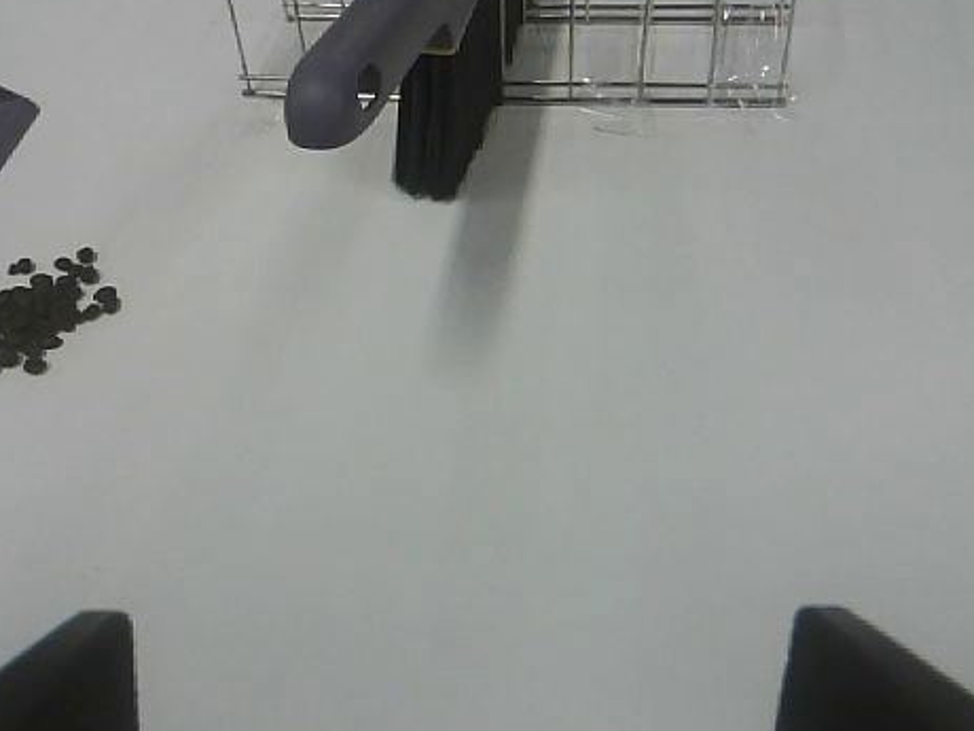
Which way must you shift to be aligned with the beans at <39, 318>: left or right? For the beans at <39, 318>, it's left.
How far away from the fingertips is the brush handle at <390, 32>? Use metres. About 0.305m straight-line.
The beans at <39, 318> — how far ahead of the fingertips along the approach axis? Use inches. Approximately 14.8in.
